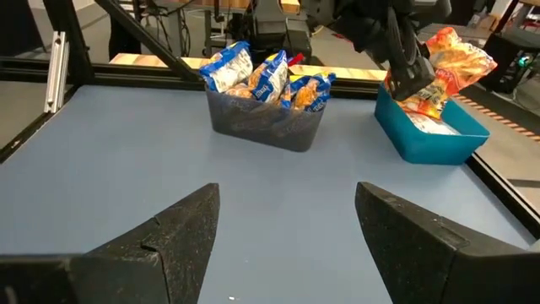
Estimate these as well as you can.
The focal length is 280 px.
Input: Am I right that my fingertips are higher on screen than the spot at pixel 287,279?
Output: yes
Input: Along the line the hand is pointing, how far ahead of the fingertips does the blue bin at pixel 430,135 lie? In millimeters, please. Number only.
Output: 302
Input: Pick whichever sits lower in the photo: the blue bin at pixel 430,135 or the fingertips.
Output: the fingertips
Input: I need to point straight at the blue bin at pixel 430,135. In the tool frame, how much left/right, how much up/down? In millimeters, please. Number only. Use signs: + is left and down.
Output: -236, 68
